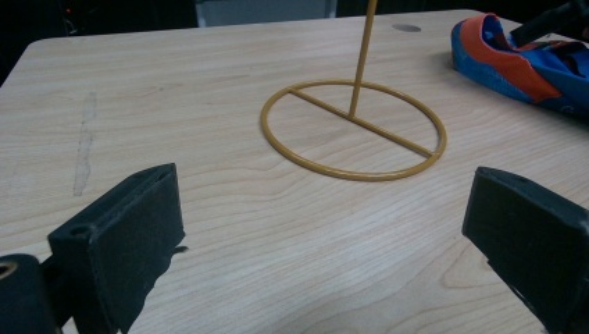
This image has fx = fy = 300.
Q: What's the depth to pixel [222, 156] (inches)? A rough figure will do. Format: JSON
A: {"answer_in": 9}
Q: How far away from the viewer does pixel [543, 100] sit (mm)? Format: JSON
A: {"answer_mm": 303}
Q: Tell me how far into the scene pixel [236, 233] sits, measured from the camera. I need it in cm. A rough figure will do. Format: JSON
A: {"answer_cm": 17}
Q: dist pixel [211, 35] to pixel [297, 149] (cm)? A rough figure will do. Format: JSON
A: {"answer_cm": 30}
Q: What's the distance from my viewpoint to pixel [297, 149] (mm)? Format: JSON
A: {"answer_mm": 234}
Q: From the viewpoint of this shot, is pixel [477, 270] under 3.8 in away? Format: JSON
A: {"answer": false}
